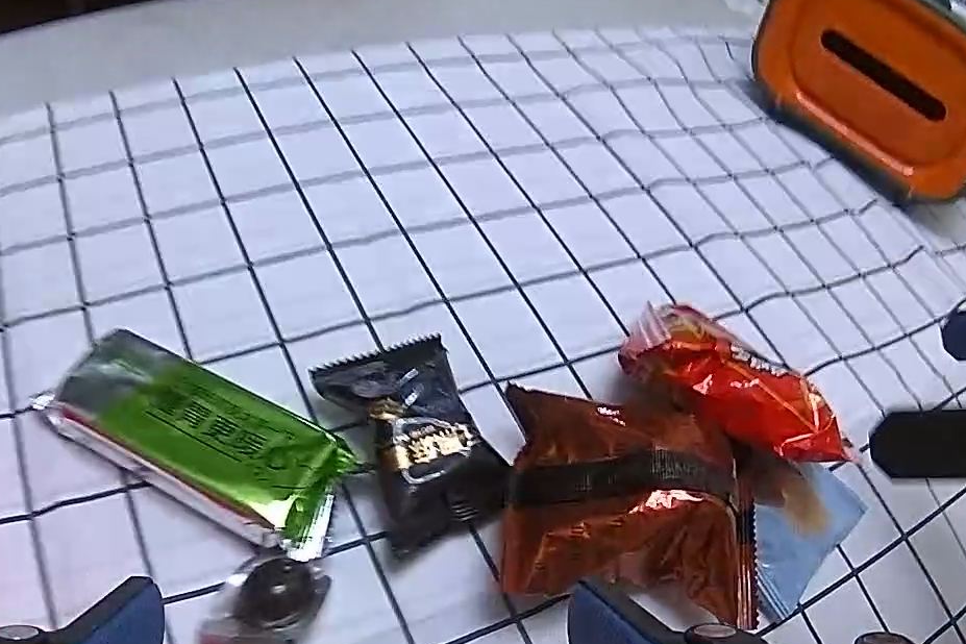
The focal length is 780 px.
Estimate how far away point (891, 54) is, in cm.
38.8
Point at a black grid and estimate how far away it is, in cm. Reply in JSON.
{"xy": [375, 177], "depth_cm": 38.7}
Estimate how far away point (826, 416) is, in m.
0.250
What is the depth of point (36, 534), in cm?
26.0
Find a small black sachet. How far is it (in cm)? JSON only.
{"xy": [423, 443], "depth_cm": 26.6}
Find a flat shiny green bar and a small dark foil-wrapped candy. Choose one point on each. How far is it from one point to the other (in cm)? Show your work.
Flat shiny green bar: pixel (208, 431), depth ≈ 26.8 cm
Small dark foil-wrapped candy: pixel (268, 601), depth ≈ 24.5 cm
Difference across the image ≈ 5.9 cm
Depth difference = 26.8 - 24.5 = 2.3 cm
Distance = √(difference across the image² + depth difference²) = √(5.9² + 2.3²) = 6.3 cm
